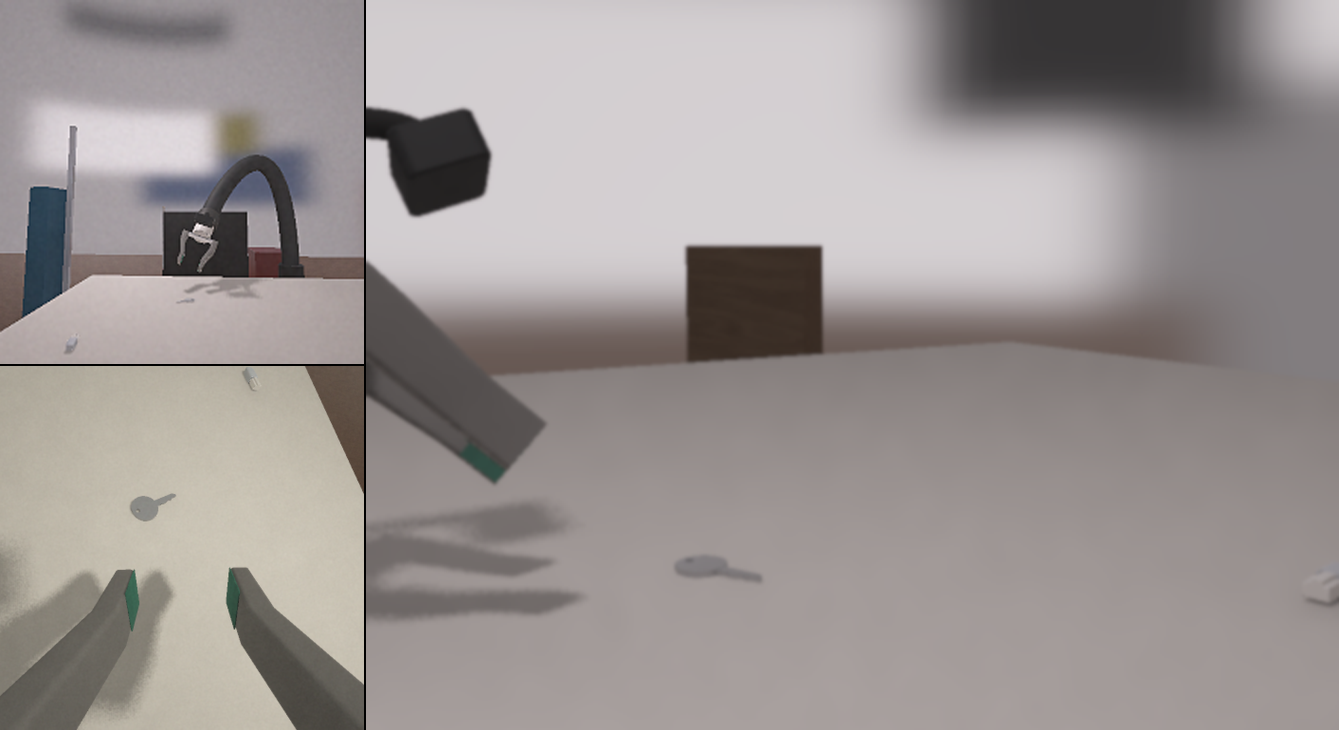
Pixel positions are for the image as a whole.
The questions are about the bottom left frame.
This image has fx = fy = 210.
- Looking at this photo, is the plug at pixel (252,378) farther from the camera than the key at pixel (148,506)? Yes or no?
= yes
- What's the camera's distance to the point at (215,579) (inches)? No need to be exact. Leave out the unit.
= 8
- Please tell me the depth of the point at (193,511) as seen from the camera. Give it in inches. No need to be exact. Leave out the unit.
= 9
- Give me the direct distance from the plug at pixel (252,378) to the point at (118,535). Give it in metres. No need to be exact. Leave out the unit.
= 0.32
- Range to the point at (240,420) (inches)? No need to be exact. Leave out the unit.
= 11
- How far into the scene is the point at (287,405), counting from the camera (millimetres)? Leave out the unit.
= 342
